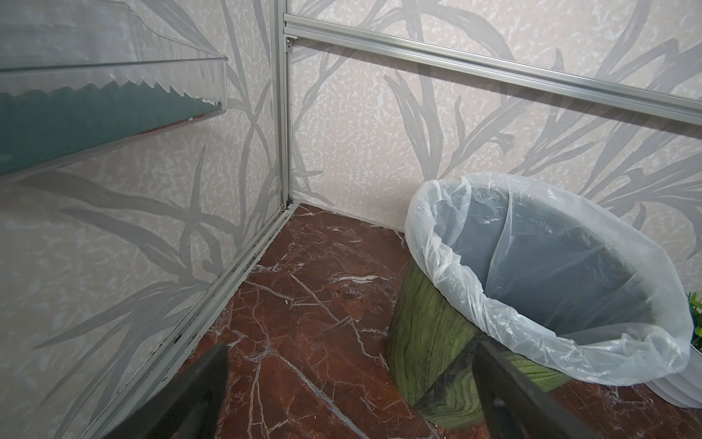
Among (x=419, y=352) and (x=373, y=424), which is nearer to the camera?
(x=419, y=352)

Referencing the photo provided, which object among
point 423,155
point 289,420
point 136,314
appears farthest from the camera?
point 423,155

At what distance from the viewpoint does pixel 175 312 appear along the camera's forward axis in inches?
17.55

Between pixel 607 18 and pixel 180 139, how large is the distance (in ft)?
2.252

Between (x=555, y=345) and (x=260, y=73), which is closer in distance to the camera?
(x=555, y=345)

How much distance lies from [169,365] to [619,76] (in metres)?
0.856

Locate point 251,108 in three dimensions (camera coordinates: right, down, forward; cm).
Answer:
(-20.3, -21.0, 50.5)

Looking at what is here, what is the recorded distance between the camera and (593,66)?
42.2 centimetres

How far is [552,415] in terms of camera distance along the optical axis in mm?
60

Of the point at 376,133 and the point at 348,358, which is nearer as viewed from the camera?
the point at 348,358

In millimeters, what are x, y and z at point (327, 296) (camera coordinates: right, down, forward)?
(-44, 145, 490)

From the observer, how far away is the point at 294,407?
1.140ft

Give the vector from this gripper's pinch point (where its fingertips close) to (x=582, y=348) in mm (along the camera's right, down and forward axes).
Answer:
(176, 41, 91)

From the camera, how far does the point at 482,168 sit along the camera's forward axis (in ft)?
1.835

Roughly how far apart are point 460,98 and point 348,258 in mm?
394

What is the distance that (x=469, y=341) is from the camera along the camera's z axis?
0.787 feet

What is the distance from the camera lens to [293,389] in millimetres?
363

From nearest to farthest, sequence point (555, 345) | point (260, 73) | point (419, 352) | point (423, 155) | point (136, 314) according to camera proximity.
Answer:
point (555, 345) → point (419, 352) → point (136, 314) → point (260, 73) → point (423, 155)

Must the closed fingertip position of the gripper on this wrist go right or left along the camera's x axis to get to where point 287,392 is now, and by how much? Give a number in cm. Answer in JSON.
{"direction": "left", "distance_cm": 9.0}

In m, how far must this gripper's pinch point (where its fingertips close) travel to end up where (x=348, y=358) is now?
0.354

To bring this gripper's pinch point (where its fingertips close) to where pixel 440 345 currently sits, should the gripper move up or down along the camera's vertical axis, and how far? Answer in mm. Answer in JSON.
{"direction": "down", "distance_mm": 80}

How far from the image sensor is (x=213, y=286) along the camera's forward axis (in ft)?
1.706

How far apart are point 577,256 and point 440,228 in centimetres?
16.3

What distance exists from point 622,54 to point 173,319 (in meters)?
0.877

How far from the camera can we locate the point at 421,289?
27.7 centimetres

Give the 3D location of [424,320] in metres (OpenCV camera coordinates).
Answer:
(0.085, 0.109, 0.280)

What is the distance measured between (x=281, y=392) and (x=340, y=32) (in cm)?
59.1
